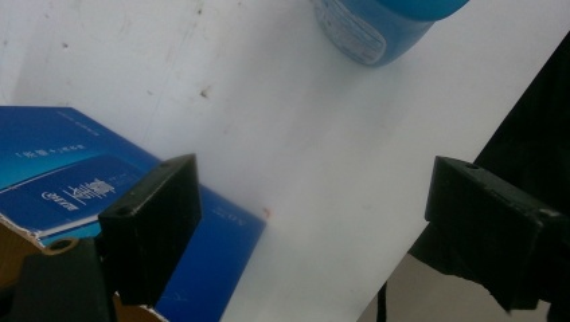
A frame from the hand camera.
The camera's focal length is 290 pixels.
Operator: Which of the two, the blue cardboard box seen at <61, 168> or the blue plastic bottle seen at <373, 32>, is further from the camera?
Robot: the blue cardboard box
